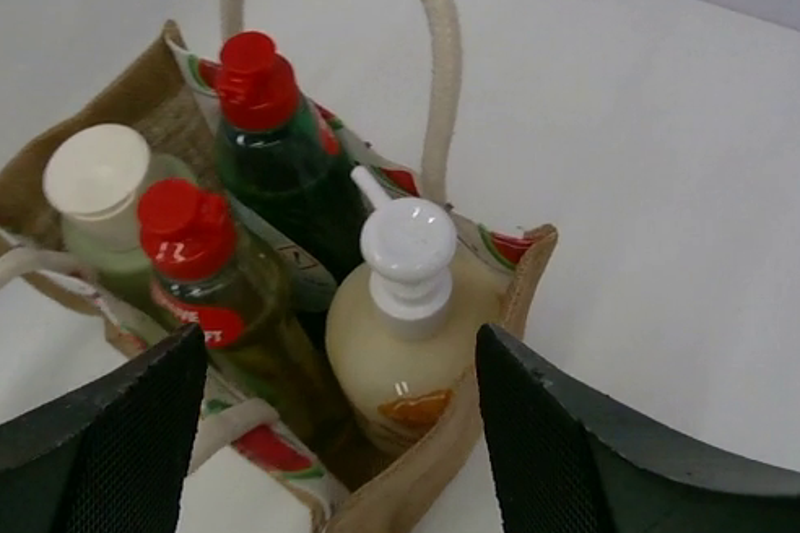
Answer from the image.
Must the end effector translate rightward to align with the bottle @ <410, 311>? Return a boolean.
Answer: True
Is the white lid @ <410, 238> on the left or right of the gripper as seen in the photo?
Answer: Right
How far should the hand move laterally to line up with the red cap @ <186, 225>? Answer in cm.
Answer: 5cm to the left
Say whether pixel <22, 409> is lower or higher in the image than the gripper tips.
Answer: Lower
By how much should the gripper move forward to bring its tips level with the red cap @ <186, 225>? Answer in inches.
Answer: About 2in
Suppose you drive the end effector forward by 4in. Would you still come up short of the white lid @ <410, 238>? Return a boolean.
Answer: False
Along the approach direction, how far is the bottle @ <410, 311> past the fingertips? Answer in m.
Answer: About 0.05m
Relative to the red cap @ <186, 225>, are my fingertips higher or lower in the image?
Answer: Lower
